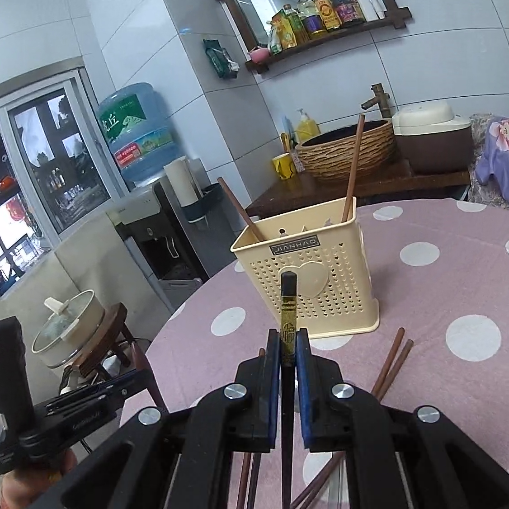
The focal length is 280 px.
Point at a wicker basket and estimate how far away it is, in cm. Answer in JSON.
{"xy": [326, 156], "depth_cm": 81.9}
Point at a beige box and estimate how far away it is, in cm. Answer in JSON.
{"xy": [308, 242], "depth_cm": 27.6}
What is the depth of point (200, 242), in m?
1.05
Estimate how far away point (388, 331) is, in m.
0.32
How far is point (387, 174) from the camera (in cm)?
79.6
